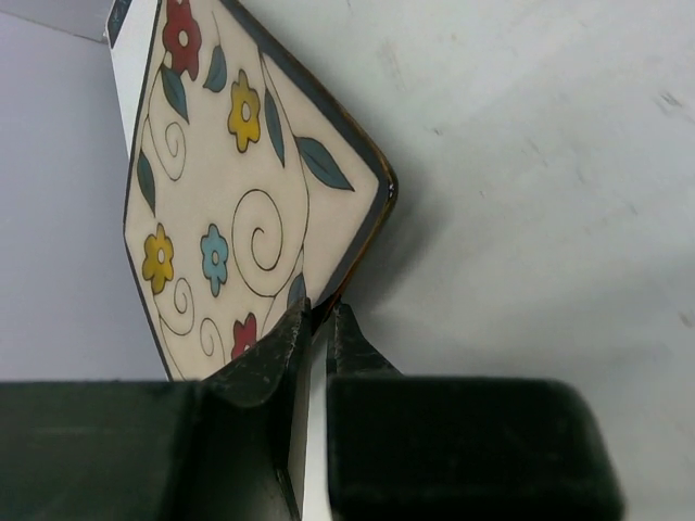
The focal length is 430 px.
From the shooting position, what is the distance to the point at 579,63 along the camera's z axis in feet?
0.367

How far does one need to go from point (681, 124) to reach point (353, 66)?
0.114 meters

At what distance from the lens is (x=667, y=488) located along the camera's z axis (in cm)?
10.0

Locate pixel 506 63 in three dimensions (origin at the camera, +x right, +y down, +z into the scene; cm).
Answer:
(5.0, -6.0, 12.6)

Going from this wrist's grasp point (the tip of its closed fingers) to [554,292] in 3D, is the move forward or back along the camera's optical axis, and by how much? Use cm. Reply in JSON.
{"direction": "back", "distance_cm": 3.2}

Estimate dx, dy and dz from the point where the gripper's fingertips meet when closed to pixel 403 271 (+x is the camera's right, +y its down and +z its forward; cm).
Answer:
(2.9, -1.4, 0.5)

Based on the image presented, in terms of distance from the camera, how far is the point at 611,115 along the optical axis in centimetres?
10.7

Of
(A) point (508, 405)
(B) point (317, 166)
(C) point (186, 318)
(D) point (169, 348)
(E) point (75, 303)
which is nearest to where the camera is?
(A) point (508, 405)

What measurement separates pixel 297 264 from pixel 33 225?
28.7cm

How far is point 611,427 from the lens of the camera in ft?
0.352

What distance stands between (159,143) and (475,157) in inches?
8.57

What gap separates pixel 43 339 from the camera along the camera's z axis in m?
0.315

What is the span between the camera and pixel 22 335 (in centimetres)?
30.7

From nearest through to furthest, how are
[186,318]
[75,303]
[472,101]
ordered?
1. [472,101]
2. [186,318]
3. [75,303]

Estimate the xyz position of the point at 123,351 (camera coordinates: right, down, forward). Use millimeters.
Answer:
(-177, 71, 347)

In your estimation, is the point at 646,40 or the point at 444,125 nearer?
the point at 646,40

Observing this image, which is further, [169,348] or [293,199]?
[169,348]

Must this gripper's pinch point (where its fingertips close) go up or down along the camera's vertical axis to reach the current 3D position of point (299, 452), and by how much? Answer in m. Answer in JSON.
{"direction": "down", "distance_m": 0.025}

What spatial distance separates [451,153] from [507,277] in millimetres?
44

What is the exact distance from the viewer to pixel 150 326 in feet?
0.988

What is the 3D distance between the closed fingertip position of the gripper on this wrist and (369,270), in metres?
0.028

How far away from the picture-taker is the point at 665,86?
0.099 meters

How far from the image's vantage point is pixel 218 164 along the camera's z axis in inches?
8.64

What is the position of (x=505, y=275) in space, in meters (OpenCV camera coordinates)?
(0.050, 0.003, 0.127)

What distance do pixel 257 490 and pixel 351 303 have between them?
11.3 centimetres

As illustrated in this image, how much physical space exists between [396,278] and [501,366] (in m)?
0.047

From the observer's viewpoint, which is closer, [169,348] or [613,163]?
[613,163]
